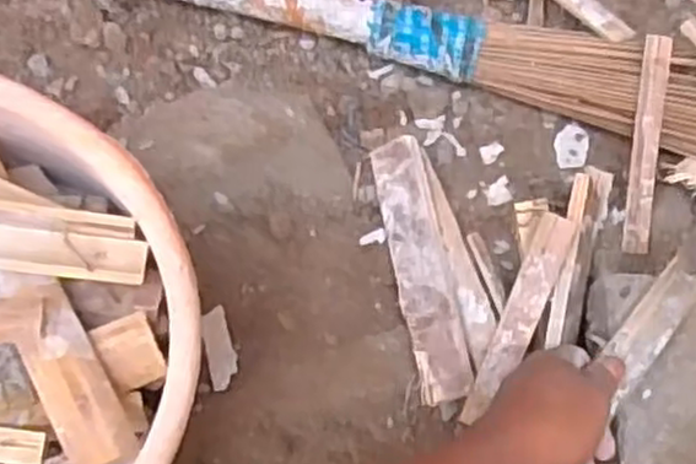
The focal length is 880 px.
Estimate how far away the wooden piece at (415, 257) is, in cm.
64.8
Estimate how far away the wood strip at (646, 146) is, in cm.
66.9
